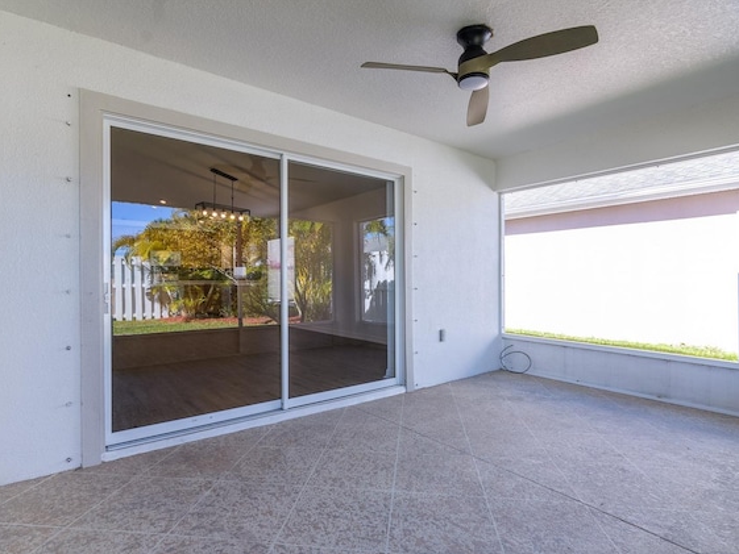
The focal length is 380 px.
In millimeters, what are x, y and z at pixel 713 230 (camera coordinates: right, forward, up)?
(3341, 3527, 447)

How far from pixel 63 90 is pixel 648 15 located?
346cm

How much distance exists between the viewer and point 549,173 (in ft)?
14.0

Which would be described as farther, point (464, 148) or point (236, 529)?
point (464, 148)

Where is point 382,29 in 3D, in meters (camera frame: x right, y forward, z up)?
(0.09, 2.28, 1.49)

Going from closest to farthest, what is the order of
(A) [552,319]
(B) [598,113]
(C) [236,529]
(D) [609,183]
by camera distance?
(C) [236,529]
(B) [598,113]
(D) [609,183]
(A) [552,319]

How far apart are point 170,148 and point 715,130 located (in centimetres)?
456

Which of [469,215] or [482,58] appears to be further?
[469,215]

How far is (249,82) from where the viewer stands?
2.97 meters

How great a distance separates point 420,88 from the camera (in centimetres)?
298

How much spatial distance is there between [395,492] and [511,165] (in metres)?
4.01

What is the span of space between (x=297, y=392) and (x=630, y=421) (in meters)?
2.83

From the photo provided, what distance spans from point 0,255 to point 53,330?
19.3 inches

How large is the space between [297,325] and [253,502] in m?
1.77

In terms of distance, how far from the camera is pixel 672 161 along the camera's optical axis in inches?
135

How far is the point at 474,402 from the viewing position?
3.59 metres

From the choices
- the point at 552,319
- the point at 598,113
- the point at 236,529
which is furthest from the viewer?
the point at 552,319

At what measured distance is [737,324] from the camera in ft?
11.0

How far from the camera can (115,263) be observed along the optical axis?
9.34 ft

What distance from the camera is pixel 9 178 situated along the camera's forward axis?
7.33ft

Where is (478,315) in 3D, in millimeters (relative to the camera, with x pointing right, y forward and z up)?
(1365, 4637, -474)

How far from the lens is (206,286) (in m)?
4.42

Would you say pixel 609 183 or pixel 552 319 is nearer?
pixel 609 183
